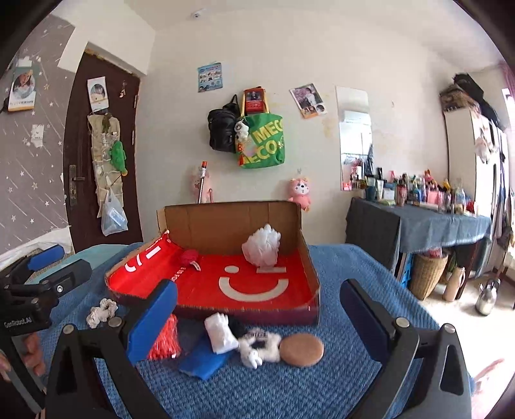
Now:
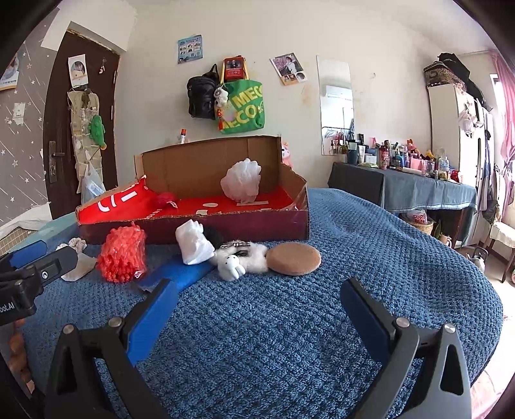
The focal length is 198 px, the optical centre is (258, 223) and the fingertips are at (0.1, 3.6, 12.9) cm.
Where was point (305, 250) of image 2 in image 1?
[311, 344]
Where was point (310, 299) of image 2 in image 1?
[308, 388]
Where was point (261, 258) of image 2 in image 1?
[275, 351]
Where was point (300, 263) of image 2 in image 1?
[306, 357]
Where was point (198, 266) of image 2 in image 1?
[225, 353]
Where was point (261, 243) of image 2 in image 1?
[276, 332]
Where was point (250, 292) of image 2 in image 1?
[265, 379]
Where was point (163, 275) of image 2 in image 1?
[196, 361]
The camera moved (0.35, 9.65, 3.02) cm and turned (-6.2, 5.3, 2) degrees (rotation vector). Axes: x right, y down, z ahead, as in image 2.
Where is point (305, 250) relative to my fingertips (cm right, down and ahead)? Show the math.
Same point in image 1: (311, 344)
Lens distortion: too large to triangulate
Depth ≈ 19.7 cm
Right of the camera ≈ 4.8 cm
Down from the camera ≈ 2.8 cm
From the fingertips = (right, down, depth) - fingertips = (4.8, 2.8, 19.7) - (0.1, 3.6, 12.9) = (4.7, -0.8, 6.8) cm
Between the fingers? no
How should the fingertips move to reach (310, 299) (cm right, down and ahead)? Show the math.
Same point in image 1: (308, 388)
Lens distortion: too large to triangulate
Depth ≈ 14.2 cm
Right of the camera ≈ 4.0 cm
Down from the camera ≈ 5.9 cm
From the fingertips = (right, down, depth) - fingertips = (4.0, 5.9, 14.2) - (0.1, 3.6, 12.9) = (3.9, 2.3, 1.3) cm
Between the fingers? no
